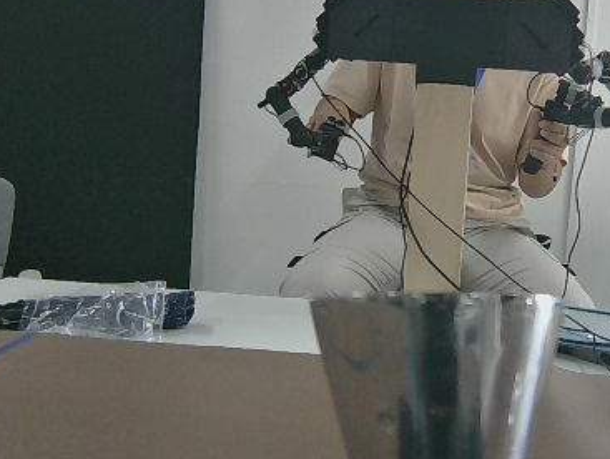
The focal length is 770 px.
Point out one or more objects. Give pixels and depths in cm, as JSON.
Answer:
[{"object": "person", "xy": [509, 152], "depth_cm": 179.7}]

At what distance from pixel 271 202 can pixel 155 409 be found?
204.7 cm

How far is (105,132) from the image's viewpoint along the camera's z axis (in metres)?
2.51

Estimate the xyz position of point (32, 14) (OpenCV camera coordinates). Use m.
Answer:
(-0.849, -0.675, 2.484)

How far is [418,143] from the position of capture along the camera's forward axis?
4.158ft

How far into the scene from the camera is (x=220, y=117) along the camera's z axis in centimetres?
257.2

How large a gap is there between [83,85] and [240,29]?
0.52 metres

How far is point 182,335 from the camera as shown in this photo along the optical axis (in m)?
1.14

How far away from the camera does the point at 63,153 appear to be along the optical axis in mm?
2523

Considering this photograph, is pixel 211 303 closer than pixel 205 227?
Yes

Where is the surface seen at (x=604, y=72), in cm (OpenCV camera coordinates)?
(50.9, -26.8, 126.9)

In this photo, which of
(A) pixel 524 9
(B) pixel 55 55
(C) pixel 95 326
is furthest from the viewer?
(B) pixel 55 55

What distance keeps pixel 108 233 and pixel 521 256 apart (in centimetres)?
144.8

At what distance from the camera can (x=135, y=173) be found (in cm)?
251.8

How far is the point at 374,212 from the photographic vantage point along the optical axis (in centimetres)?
168.4

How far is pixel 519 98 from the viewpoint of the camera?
5.874 ft

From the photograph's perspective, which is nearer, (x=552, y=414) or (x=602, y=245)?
(x=552, y=414)

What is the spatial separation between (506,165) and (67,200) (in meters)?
1.43
